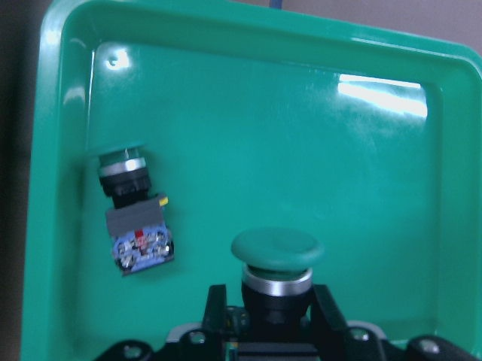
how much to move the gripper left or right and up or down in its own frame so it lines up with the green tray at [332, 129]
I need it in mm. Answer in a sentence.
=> To center the green tray at [332, 129] on the tool axis, the gripper moves 59 mm right and 88 mm up.
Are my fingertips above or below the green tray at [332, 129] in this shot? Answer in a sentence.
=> The fingertips appear below the green tray at [332, 129] in the shot.
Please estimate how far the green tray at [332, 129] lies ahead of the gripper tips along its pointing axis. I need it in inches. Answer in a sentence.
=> Depth-wise, along the approach, the green tray at [332, 129] lies in front of the fingers by 4.9 in.
